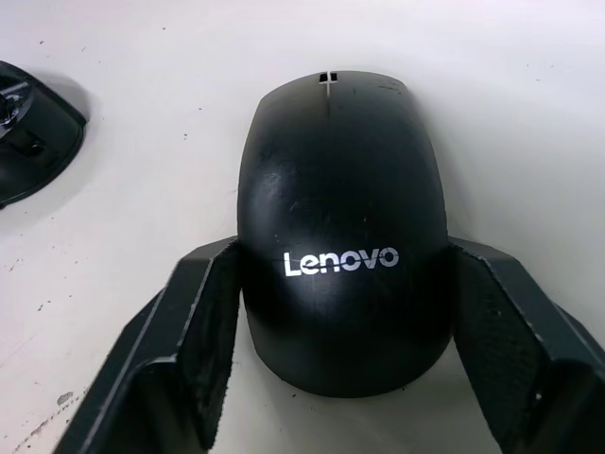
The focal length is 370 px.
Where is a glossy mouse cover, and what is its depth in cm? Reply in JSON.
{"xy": [341, 213], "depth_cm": 8.7}
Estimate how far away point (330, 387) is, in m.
0.087
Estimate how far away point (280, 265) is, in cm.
8.7
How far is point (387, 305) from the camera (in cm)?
8.3
